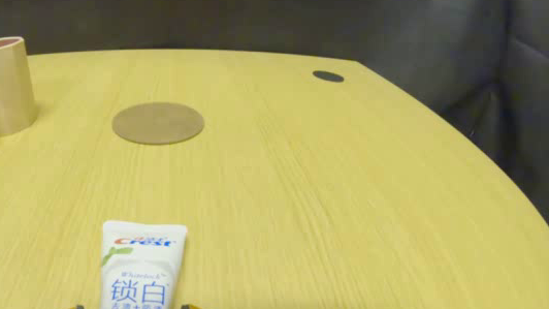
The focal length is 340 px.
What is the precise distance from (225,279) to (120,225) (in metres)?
0.07

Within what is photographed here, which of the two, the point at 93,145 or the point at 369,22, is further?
the point at 369,22

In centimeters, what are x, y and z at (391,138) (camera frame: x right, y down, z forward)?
(14.5, -2.1, 38.2)

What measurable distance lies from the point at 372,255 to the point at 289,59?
47.8 cm

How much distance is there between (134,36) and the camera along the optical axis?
0.55m

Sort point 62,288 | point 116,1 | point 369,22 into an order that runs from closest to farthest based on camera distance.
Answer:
1. point 62,288
2. point 116,1
3. point 369,22

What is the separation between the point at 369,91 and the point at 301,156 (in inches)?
10.95

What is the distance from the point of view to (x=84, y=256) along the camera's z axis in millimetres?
164

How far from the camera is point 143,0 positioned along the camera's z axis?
0.52m

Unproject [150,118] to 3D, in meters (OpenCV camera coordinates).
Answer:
(-0.128, -0.044, 0.326)

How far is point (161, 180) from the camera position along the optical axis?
0.796 feet

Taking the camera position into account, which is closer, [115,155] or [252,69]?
[115,155]

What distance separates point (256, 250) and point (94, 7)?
57.2 centimetres

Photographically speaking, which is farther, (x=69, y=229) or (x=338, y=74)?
(x=338, y=74)

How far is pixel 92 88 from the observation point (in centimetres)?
38.0

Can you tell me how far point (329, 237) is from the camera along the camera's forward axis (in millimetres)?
225

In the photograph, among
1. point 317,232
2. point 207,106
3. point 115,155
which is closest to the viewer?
point 317,232

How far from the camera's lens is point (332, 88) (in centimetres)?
50.0

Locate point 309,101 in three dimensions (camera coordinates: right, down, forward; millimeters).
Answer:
(49, -77, 435)

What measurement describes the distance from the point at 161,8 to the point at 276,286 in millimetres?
562

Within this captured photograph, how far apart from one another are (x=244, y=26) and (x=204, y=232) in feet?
1.66

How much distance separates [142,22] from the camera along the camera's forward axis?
54.0 cm

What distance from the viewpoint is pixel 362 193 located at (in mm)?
277
